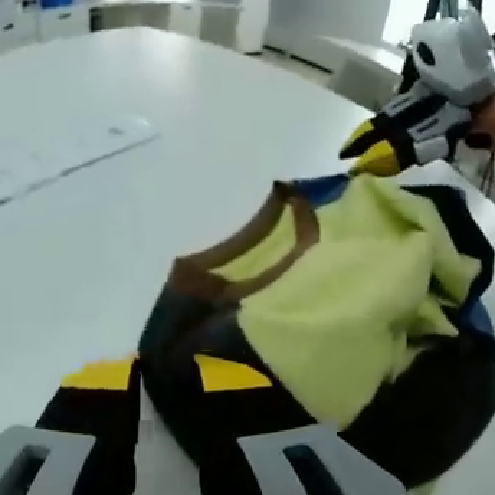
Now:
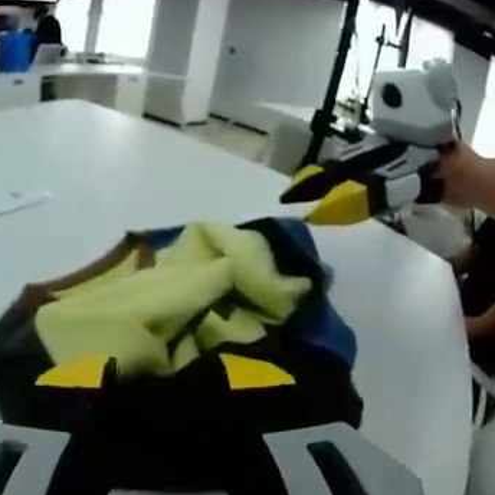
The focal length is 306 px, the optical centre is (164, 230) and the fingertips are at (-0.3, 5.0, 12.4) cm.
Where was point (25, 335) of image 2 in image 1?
[222, 336]
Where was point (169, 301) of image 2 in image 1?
[401, 294]
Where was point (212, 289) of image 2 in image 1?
[425, 275]
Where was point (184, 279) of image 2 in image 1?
[393, 263]
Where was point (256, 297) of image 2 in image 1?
[446, 279]
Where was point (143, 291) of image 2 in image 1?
[355, 279]
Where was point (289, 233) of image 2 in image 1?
[464, 204]
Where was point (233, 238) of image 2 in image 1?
[419, 206]
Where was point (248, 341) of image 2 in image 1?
[454, 334]
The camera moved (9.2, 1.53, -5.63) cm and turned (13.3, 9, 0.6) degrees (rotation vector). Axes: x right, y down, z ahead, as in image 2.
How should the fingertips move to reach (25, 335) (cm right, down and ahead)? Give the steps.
Same point in image 1: (222, 336)
Lens distortion: too large to triangulate
Depth by eye ≈ 16.1 cm
Right of the camera ≈ -8.3 cm
Down from the camera ≈ 6.3 cm
From the fingertips = (right, down, depth) − fingertips = (-8.3, 6.3, 16.1) − (-0.3, 5.0, 12.4) = (-8.0, 1.3, 3.7) cm
Would closing now pinch that exact spot? no
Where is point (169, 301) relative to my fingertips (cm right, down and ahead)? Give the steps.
Same point in image 1: (401, 294)
Lens distortion: too large to triangulate
Depth by eye ≈ 17.4 cm
Right of the camera = (x − centre x) × depth / focal length = (169 − 164) × 17.4 / 306 = 0.3 cm
Down from the camera = (y − centre y) × depth / focal length = (301 − 230) × 17.4 / 306 = 4.0 cm
From the fingertips = (right, down, depth) − fingertips = (0.3, 4.0, 17.4) − (-0.3, 5.0, 12.4) = (0.6, -1.0, 5.0) cm
Would closing now pinch that exact spot? no
